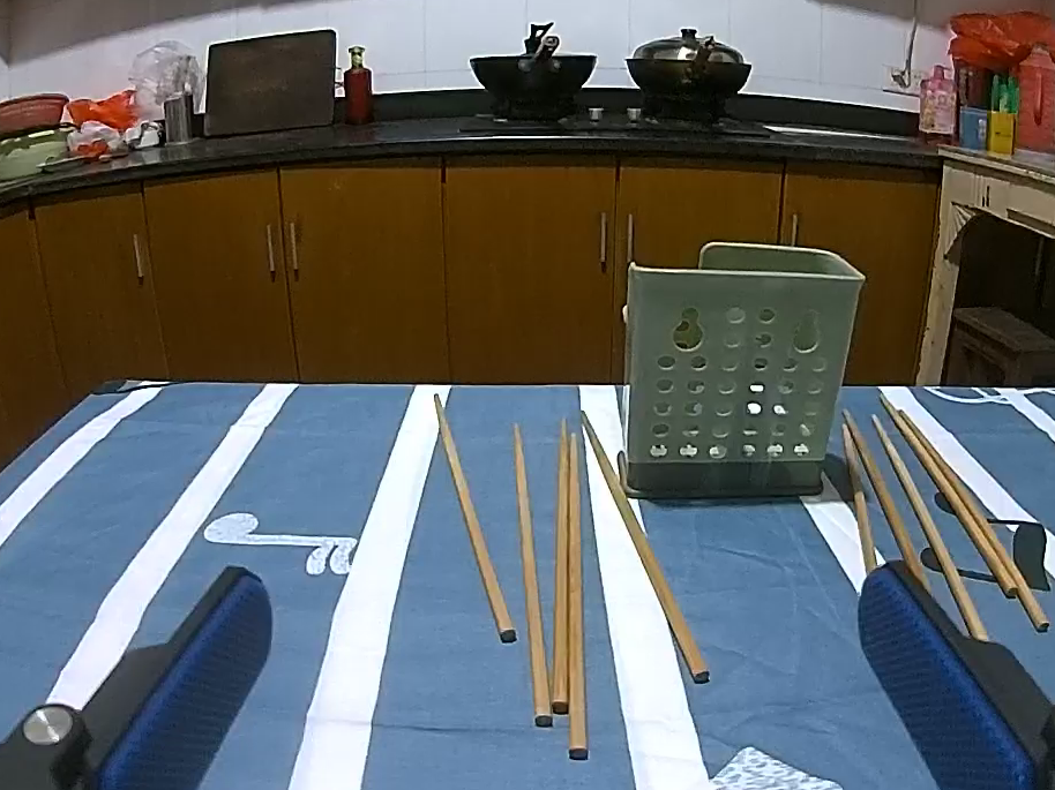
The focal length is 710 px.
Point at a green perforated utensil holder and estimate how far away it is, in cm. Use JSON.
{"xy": [734, 346], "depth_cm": 38.7}
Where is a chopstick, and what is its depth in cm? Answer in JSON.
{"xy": [478, 543], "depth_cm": 37.6}
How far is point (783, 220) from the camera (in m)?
1.54
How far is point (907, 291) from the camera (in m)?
1.60
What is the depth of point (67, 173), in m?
1.49
